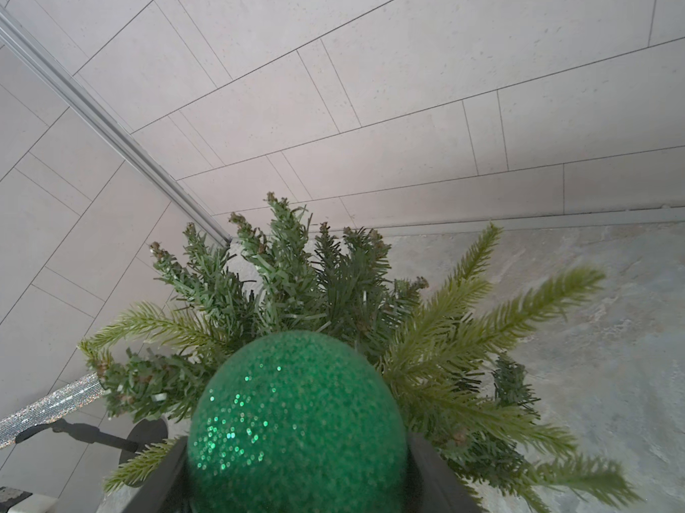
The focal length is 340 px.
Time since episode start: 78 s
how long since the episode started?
78 s
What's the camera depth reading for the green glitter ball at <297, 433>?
7.0 cm
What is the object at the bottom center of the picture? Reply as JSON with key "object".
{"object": "green glitter ball"}
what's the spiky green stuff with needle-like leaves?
It's a bunch of evergreen sprigs, like fir or pine branches.
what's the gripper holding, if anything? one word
ball
